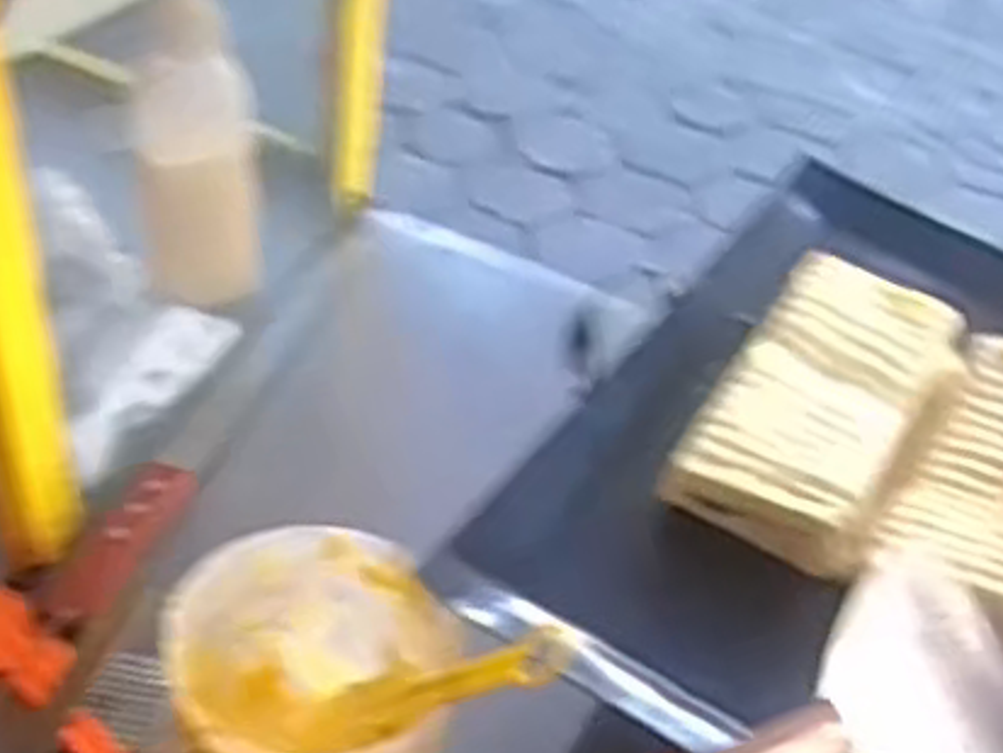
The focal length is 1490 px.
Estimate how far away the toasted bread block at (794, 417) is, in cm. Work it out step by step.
Edge pixels: (891, 281), (748, 544)
Physical size ≈ 14.4 cm
Apparent size = √((891 − 748)² + (544 − 281)²) = 299 px
Depth = focal length × physical size ÷ apparent size = 1490 × 14.4 ÷ 299 = 71.8 cm
